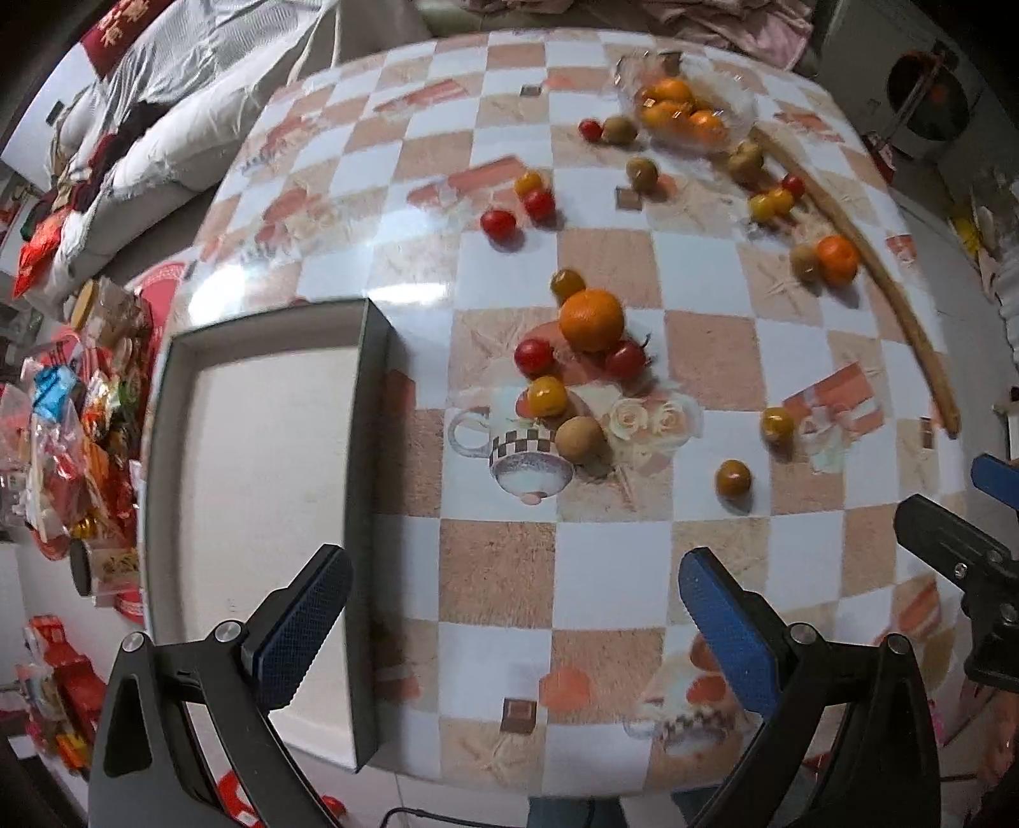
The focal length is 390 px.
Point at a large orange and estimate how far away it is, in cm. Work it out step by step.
Pixel: (592, 323)
Endpoints: (558, 320), (623, 320)
Apparent span = 623 − 558 = 65 px
Real span ≈ 3.5 cm
Depth = focal length × real span ÷ apparent span = 390 × 3.5 ÷ 65 = 21.0 cm
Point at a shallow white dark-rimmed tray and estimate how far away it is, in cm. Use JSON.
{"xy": [267, 404], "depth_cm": 24.0}
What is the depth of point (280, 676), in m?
0.062
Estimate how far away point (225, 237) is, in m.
0.283
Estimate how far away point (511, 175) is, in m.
0.252
